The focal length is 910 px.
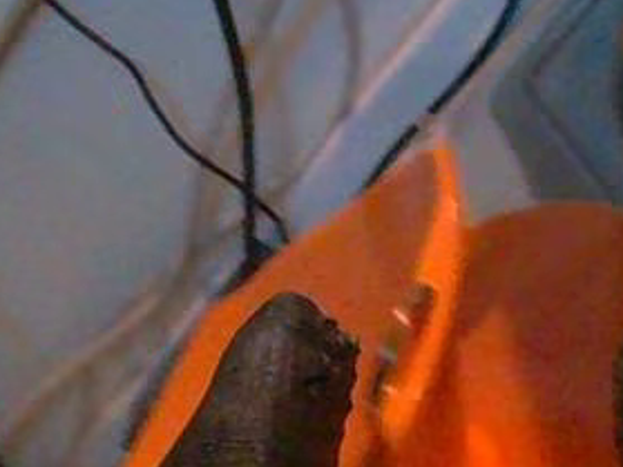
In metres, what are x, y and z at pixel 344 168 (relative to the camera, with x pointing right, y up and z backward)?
(0.019, 0.035, -0.498)

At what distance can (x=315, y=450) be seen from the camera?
3.37 inches

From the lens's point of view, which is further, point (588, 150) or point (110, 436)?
point (110, 436)

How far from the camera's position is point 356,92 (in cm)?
49.2

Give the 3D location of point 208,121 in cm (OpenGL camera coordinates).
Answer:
(-5.3, 5.7, -48.3)

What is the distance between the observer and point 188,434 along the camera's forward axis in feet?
0.258

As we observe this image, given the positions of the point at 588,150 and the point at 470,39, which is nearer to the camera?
the point at 588,150

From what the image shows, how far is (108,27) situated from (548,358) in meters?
0.313

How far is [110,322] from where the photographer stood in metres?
0.540

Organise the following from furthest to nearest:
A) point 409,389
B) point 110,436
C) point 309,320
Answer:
point 110,436 > point 409,389 > point 309,320

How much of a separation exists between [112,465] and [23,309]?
0.111 m

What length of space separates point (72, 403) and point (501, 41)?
0.333 m

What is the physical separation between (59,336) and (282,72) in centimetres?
20.6

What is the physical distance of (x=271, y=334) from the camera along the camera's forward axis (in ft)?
0.308

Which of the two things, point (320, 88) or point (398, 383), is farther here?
point (320, 88)

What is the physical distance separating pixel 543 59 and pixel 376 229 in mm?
175

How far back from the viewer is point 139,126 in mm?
485

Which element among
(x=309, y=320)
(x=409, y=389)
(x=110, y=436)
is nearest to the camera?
(x=309, y=320)

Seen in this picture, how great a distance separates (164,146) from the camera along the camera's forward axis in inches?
19.27

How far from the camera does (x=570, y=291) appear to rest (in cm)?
23.1

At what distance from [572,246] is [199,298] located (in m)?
0.321

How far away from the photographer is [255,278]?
308 millimetres

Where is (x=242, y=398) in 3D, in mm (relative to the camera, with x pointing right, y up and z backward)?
(-6, -15, -81)
